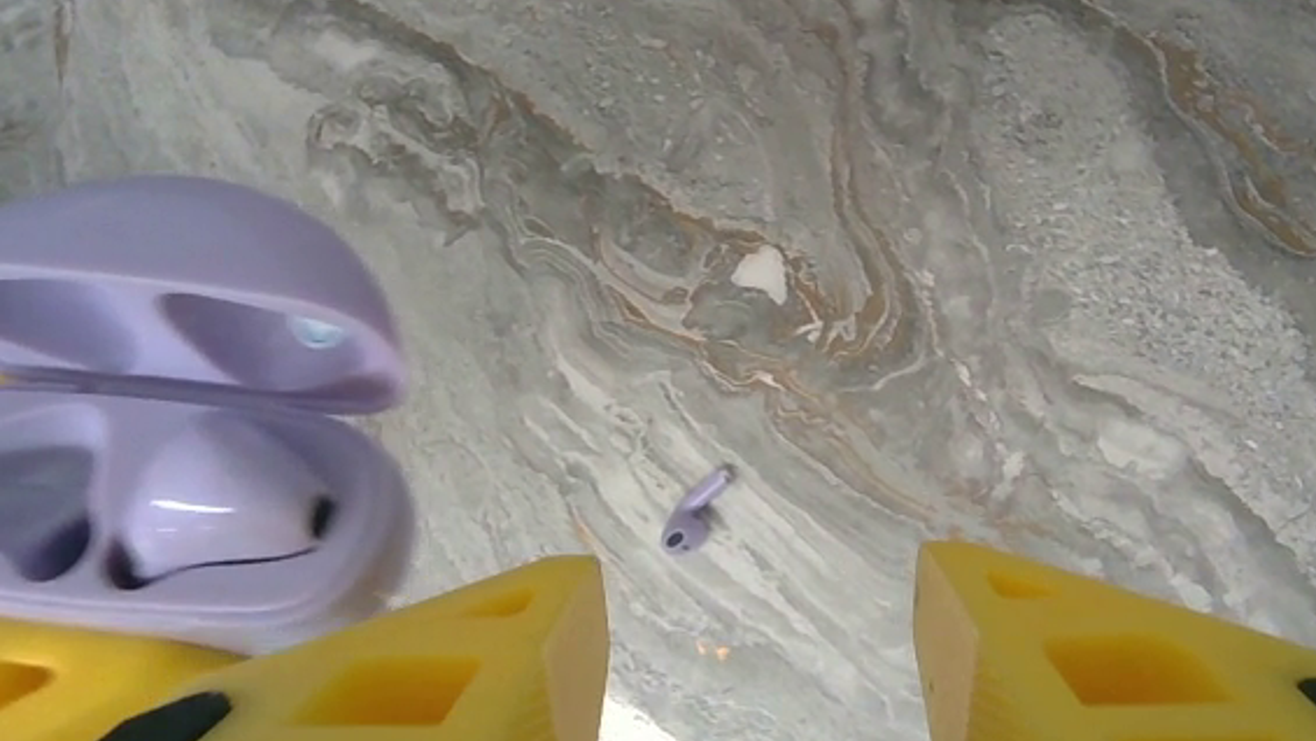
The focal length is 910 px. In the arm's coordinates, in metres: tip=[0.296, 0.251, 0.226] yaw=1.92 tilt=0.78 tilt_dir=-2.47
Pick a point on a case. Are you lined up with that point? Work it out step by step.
Case: at (194, 332)
Where the gripper would land if it went straight down: (959, 530)
Offset right in the picture ≈ -0.044 m
Offset up in the picture ≈ 0.025 m
Picture right, in the arm's axes = (cos(yaw), sin(yaw)) = (cos(1.92), sin(1.92)) = (-0.342, 0.940)
Picture up, in the arm's axes = (-sin(yaw), cos(yaw)) = (-0.940, -0.342)
Move = offset right × picture right + offset up × picture up = -0.044 × (-0.342, 0.940) + 0.025 × (-0.940, -0.342) = (-0.008, -0.050) m
New position = tip + move = (0.296, 0.251) + (-0.008, -0.050) = (0.288, 0.201) m
Length of the move = √((-0.008)² + (-0.050)²) = 0.051 m
Lined up (within 0.02 m)? 0.051 ≥ 0.02, so no
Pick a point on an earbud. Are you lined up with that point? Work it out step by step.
Earbud: at (685, 530)
Where the gripper would land if it went straight down: (959, 530)
Offset right in the picture ≈ -0.088 m
Offset up in the picture ≈ 0.001 m
Picture right, in the arm's axes = (cos(yaw), sin(yaw)) = (cos(1.92), sin(1.92)) = (-0.342, 0.940)
Picture up, in the arm's axes = (-sin(yaw), cos(yaw)) = (-0.940, -0.342)
Move = offset right × picture right + offset up × picture up = -0.088 × (-0.342, 0.940) + 0.001 × (-0.940, -0.342) = (0.029, -0.083) m
New position = tip + move = (0.296, 0.251) + (0.029, -0.083) = (0.325, 0.168) m
Length of the move = √(0.029² + (-0.083)²) = 0.088 m
Lined up (within 0.02 m)? 0.088 ≥ 0.02, so no
